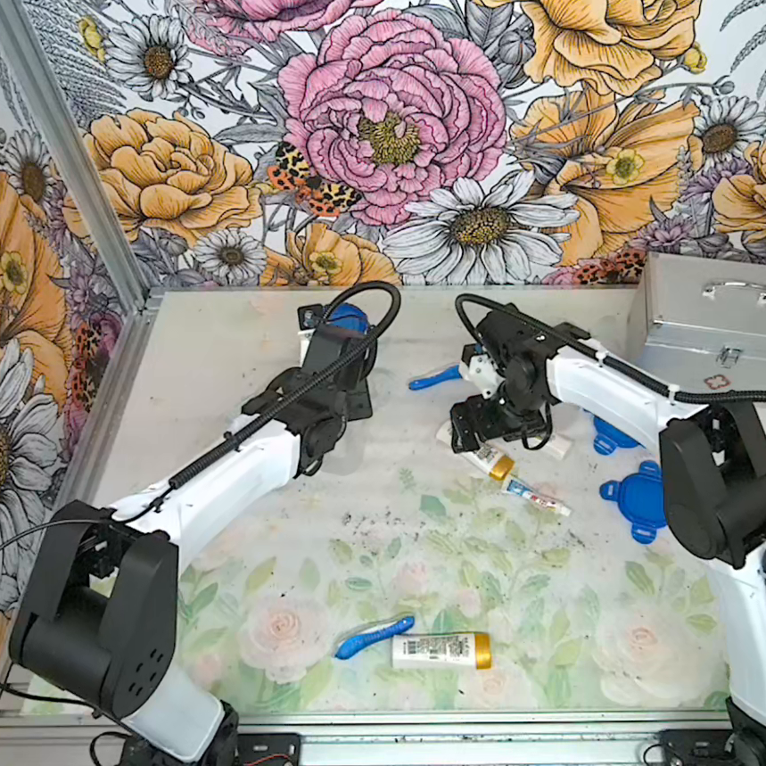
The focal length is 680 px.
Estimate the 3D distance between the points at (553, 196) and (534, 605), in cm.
63.7
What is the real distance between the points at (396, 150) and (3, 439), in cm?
68.5
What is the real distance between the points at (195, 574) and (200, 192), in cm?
60.4
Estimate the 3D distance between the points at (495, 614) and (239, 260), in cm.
75.1
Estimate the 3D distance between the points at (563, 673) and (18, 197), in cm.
95.0
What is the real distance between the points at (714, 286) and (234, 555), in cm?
78.8
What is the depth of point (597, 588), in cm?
89.0
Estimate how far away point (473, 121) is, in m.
1.018
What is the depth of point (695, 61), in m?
0.951
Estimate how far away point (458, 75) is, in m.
0.966
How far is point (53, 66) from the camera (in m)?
0.949
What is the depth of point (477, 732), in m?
0.790
